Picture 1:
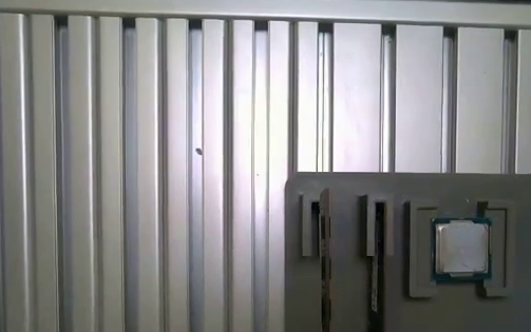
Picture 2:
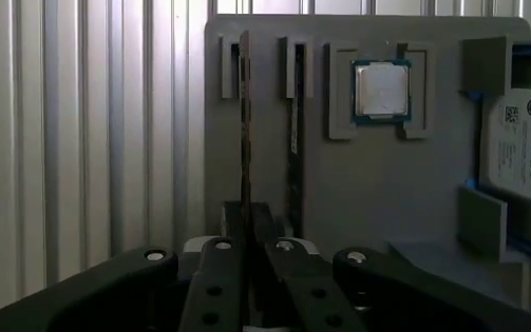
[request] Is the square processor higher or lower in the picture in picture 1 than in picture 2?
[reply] lower
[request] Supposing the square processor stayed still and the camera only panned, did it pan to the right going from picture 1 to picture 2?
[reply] yes
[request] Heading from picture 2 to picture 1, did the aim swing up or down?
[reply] up
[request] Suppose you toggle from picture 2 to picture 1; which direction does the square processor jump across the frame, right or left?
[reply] right
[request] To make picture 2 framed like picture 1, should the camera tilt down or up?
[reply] up
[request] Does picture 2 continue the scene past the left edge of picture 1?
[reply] no
